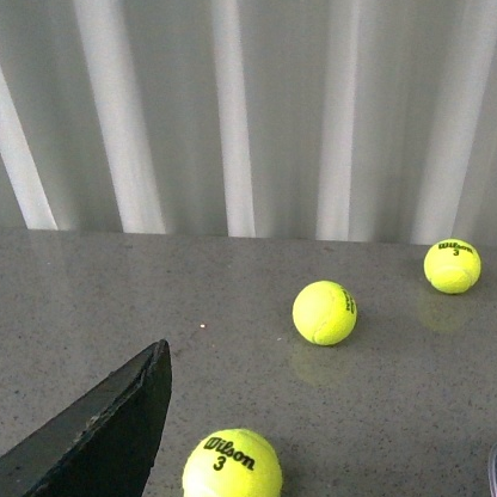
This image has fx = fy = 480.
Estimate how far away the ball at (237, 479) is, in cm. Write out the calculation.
Physical span ≈ 6.6 cm
Opposite edges: (182, 491), (281, 471)
Apparent span = sqrt((281 - 182)^2 + (491 - 471)^2) = 101 px
Depth = focal length * physical span / apparent span = 480 * 6.6 / 101 = 31.4 cm
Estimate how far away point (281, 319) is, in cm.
54.0
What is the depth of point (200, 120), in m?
0.630
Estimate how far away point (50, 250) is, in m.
0.638
